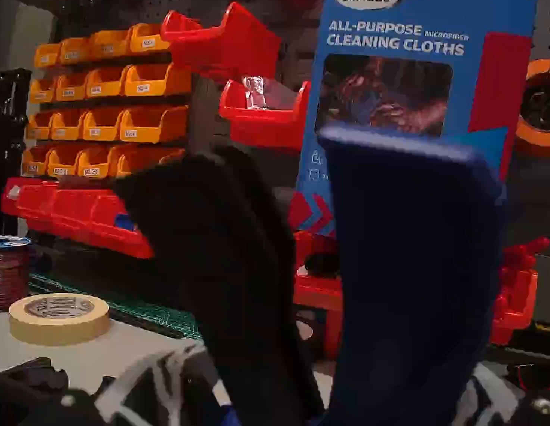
straight-line distance the blue-and-black trigger handle at <407, 284> to the surface at <218, 221>: 3.4 cm
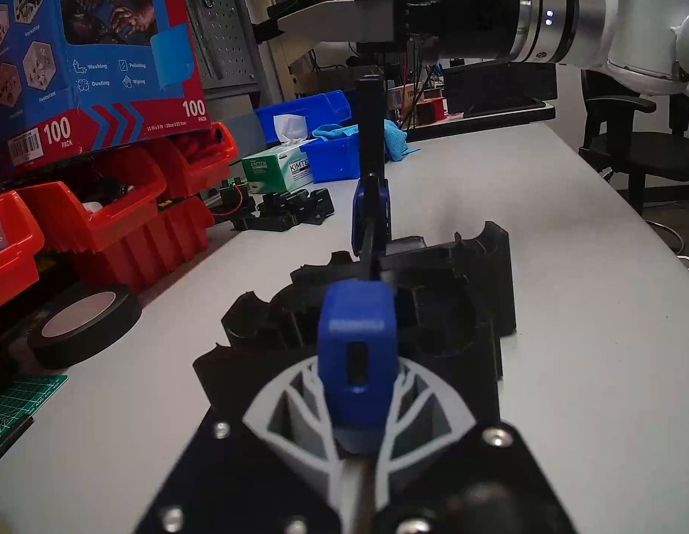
straight-line distance the surface at <676, 97> to the surface at <321, 112>: 159.0 cm
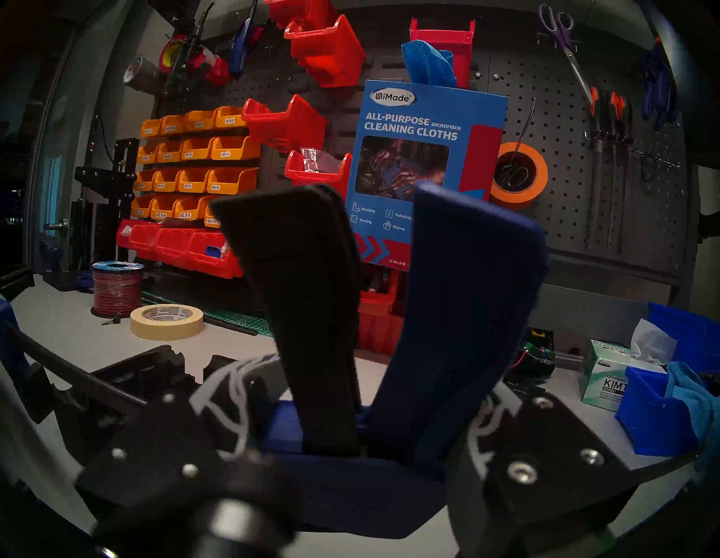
straight-line distance the surface at <186, 333> to the black trigger at <310, 311>: 43.5 cm
